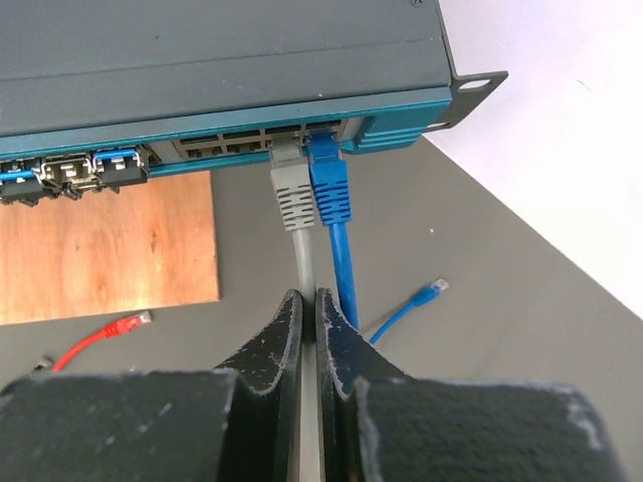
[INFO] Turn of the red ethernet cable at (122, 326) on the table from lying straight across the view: 30°
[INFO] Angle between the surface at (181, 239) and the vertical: 89°
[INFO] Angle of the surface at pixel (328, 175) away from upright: 83°
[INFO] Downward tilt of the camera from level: 76°
